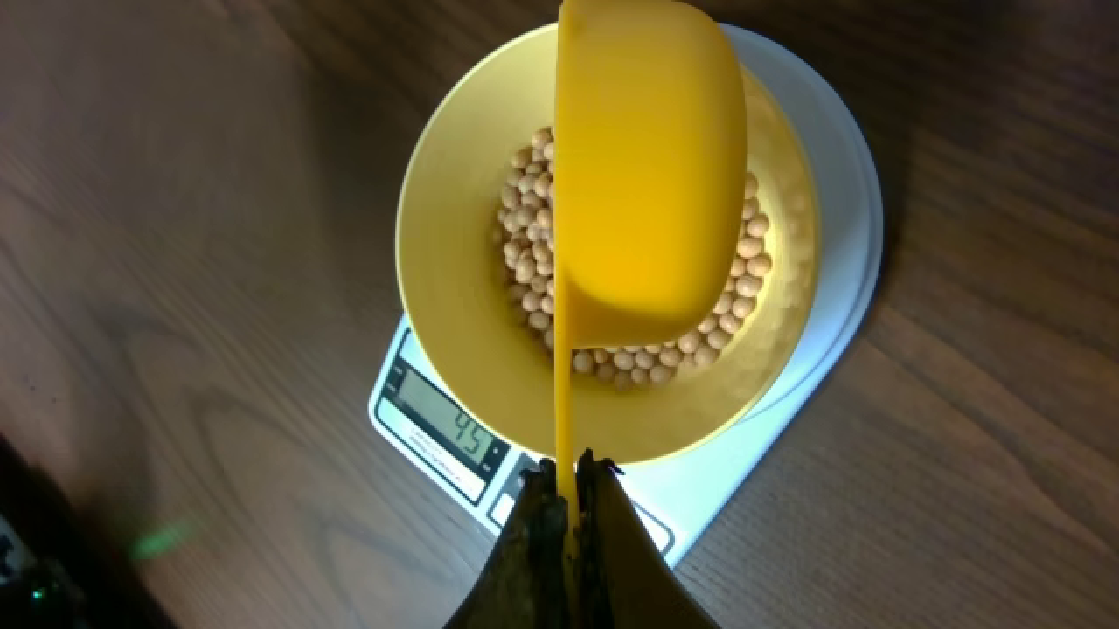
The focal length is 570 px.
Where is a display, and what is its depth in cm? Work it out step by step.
Pixel: (422, 395)
Edges: (402, 380), (484, 450)
Apparent size = √((484 − 402)² + (450 − 380)²) = 108 px
Actual size ≈ 5.1 cm
Distance = focal length × actual size / apparent size = 570 × 5.1 / 108 = 26.9 cm
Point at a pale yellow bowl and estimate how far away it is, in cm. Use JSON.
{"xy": [642, 425], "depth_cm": 16.5}
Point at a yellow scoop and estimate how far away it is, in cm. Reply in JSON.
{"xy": [651, 112], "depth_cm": 8.9}
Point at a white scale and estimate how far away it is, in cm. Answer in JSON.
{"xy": [682, 488], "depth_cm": 20.8}
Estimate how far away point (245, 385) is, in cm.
32.9
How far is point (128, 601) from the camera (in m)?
0.39
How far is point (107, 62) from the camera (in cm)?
35.4
